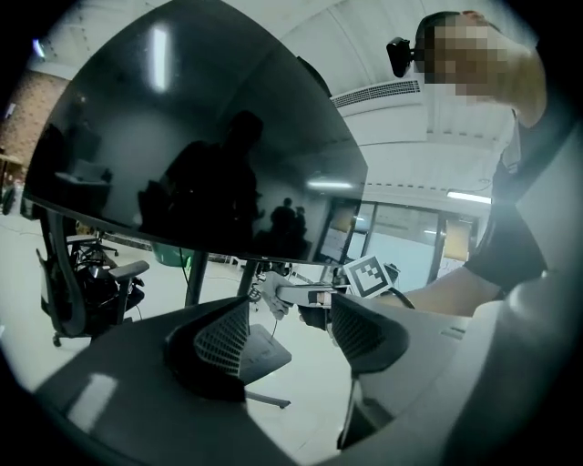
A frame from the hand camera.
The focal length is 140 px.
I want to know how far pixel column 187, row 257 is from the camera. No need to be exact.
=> 2.06 m.
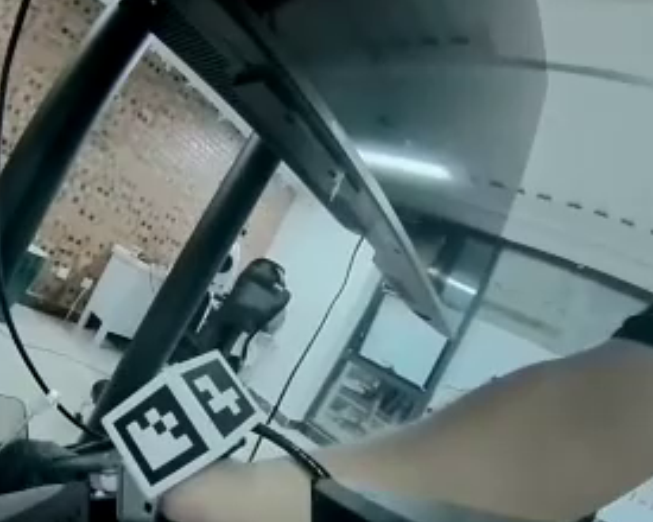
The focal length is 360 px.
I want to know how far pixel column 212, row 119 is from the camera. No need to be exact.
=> 3.34 m.
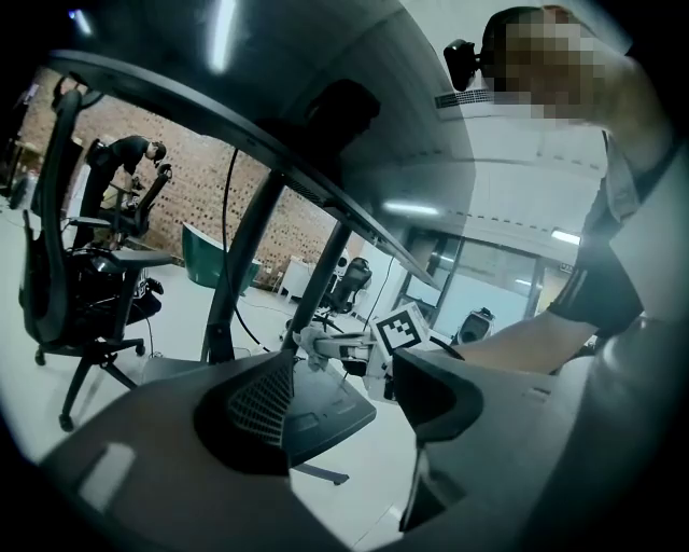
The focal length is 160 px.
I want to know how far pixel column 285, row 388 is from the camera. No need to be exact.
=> 0.07 m.
